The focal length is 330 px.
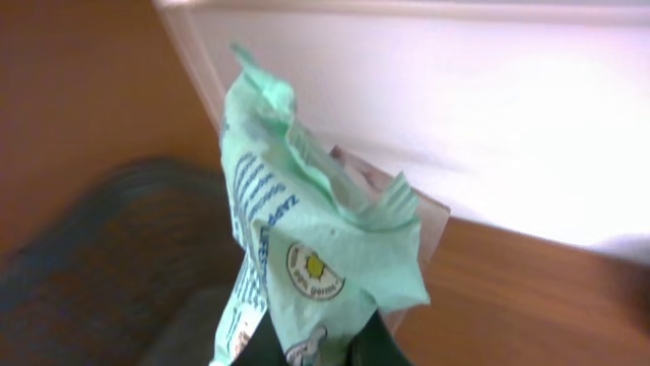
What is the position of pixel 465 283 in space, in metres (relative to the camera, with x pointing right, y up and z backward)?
(0.229, -0.163, -0.542)

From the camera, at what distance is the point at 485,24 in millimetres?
395

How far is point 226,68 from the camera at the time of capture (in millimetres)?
644

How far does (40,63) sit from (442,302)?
64.0 centimetres

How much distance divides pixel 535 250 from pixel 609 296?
0.114m

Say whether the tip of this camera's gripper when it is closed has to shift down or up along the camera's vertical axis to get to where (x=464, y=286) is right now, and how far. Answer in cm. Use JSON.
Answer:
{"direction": "down", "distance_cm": 13.3}

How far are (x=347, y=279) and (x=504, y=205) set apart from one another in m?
0.572

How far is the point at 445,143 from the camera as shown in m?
0.538

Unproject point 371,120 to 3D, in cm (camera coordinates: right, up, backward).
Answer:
(7.7, 11.1, -57.5)

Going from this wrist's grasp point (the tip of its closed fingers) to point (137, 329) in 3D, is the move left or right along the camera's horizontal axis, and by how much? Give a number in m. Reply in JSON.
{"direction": "left", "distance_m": 0.250}

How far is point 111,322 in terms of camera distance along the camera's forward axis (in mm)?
396

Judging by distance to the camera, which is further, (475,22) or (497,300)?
(497,300)

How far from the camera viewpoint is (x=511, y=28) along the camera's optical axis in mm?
385

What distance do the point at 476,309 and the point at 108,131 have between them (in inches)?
24.39

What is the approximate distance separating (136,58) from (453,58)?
1.547 feet

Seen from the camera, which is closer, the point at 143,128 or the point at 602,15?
the point at 602,15

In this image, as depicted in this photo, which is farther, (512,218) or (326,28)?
(512,218)

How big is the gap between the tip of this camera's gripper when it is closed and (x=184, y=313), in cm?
48.6

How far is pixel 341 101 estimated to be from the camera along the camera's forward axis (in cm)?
57.4

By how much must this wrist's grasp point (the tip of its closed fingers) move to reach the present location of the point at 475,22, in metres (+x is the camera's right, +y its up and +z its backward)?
(0.182, 0.230, -0.303)

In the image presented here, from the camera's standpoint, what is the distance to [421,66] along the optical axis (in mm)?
468

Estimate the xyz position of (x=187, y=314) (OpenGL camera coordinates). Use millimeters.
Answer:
(-214, -199, -501)

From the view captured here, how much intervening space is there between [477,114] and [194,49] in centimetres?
50.4

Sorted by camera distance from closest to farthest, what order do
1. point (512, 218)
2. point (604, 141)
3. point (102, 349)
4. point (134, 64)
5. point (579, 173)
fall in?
point (102, 349) → point (604, 141) → point (579, 173) → point (134, 64) → point (512, 218)

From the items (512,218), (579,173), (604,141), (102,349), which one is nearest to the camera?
(102,349)

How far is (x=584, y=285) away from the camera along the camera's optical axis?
1.699 ft

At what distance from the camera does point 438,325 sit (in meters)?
0.500
